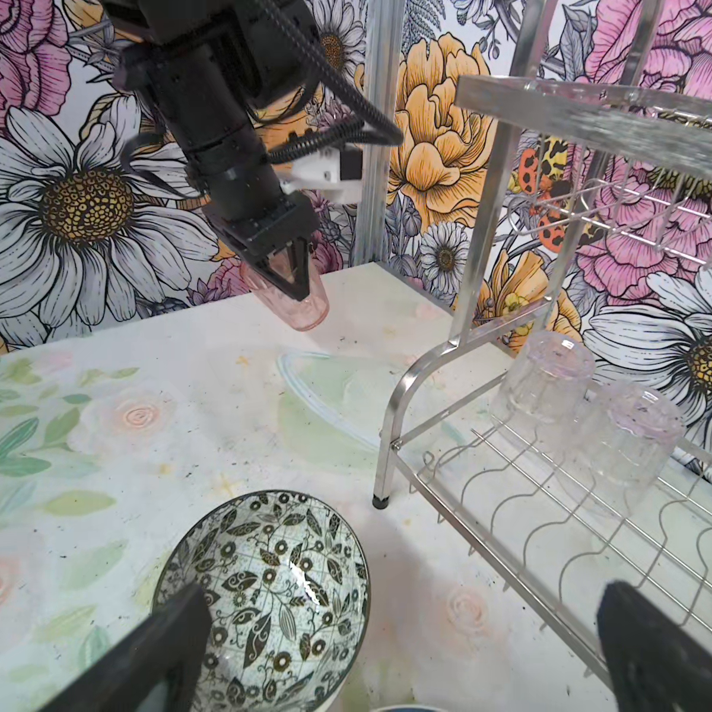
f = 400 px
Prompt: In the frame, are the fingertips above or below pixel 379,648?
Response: above

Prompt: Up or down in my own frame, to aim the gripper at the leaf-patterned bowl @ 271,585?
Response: down

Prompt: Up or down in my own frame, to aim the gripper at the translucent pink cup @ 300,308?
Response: down

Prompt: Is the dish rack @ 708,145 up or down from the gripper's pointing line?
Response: up

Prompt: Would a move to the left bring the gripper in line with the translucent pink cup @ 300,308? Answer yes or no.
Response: yes

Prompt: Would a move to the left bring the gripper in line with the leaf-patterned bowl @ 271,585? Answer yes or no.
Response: yes

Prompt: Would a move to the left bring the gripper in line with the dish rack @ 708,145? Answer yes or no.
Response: no

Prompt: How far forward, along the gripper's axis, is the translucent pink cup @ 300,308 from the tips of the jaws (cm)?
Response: 35.0 centimetres

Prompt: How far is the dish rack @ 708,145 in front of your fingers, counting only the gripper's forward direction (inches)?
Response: 3.4 inches

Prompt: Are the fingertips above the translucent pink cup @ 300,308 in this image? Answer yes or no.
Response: no

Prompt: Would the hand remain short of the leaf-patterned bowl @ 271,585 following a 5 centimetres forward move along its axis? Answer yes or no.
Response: yes

